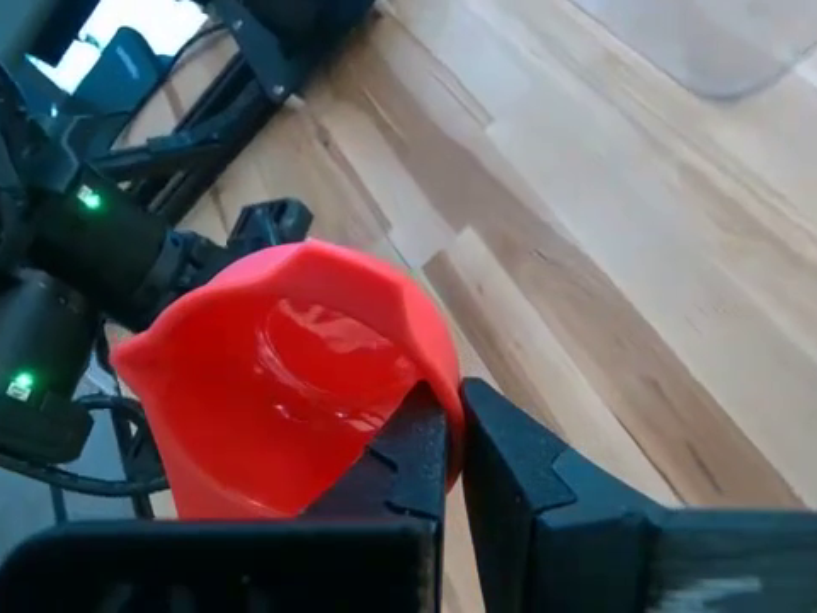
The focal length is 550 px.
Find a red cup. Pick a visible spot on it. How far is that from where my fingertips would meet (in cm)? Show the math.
Where the fingertips would meet: pixel (454, 402), depth ~ 10.9 cm
Red cup: pixel (274, 366), depth ~ 12.6 cm
Ahead = object depth - fingertip depth = 12.6 - 10.9 = 1.7 cm
Right of the fingertips ~ -3.9 cm
Down from the fingertips ~ -0.5 cm
Total distance = sqrt(ahead**2 + right**2 + down**2) = sqrt(1.7**2 + (-3.9)**2 + (-0.5)**2) = 4.3 cm
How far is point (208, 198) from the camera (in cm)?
51.8
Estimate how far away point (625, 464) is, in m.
0.28
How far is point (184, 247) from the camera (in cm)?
28.2
